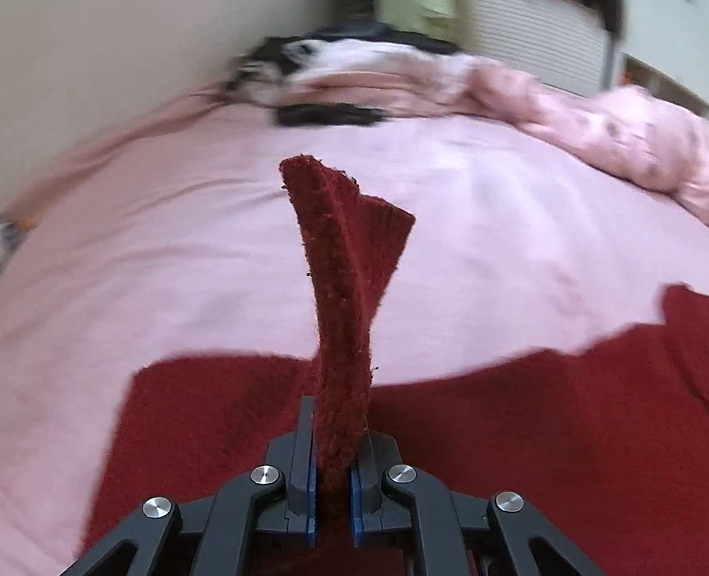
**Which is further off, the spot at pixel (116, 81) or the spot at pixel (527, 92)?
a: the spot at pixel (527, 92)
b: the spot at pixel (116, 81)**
a

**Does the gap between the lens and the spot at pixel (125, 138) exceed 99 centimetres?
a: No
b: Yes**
a

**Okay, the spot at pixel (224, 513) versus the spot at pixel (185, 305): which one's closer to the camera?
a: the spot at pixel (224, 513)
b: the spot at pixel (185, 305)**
a

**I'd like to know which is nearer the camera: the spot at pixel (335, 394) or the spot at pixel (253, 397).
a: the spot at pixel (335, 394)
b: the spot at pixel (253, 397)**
a

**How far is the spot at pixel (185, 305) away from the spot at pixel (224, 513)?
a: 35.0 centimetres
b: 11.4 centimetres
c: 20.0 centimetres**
c

